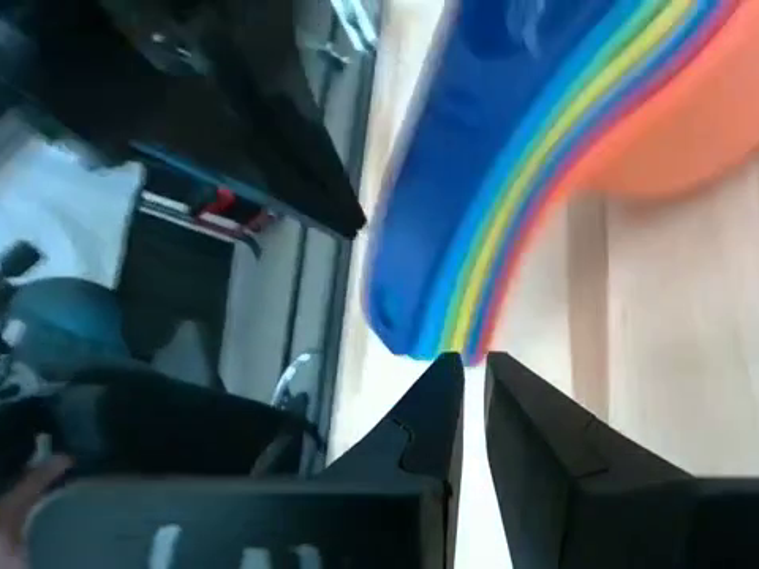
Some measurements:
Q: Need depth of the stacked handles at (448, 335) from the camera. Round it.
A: 0.13 metres
